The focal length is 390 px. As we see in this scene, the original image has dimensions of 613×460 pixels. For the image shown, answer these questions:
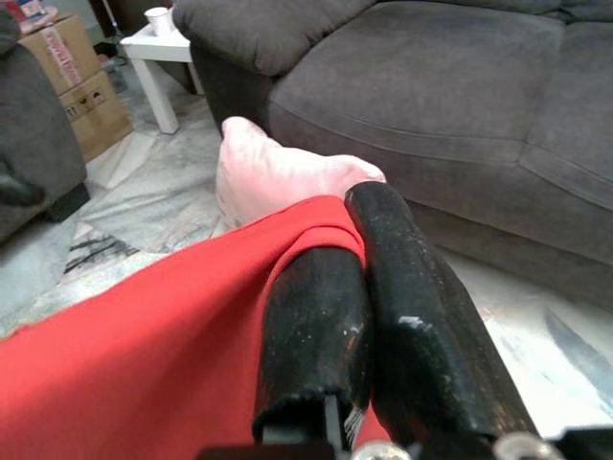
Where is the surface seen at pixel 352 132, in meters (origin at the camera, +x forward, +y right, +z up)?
(0.744, 0.093, 0.177)

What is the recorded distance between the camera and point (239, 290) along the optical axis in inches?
2.90

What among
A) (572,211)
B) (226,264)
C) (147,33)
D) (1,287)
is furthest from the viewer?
(147,33)

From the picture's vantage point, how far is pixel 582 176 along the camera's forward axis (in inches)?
23.14

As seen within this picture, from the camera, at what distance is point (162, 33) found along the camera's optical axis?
1.160 m

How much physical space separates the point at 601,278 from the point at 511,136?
31.9 cm

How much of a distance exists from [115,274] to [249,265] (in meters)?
1.057

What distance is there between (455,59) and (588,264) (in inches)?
17.53

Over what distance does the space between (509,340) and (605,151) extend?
1.385ft

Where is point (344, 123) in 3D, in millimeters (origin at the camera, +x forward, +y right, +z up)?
(747, 76, 196)

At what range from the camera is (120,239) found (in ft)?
3.552

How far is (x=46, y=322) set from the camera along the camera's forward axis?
0.083 metres

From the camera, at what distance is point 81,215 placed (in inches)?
45.61

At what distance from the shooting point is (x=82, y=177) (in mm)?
1129

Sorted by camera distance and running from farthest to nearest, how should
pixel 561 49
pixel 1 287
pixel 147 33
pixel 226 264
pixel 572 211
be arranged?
pixel 147 33
pixel 1 287
pixel 561 49
pixel 572 211
pixel 226 264

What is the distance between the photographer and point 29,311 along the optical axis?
0.951m

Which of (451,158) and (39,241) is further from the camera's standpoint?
(39,241)

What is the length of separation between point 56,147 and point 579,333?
1340mm

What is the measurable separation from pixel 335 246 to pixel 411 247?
1.3cm

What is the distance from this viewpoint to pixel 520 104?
0.650 m

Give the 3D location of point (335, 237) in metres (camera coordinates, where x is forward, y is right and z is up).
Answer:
(0.067, 0.005, -0.002)

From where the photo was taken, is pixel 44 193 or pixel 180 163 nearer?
pixel 44 193

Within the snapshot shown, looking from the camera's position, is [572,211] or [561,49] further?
[561,49]
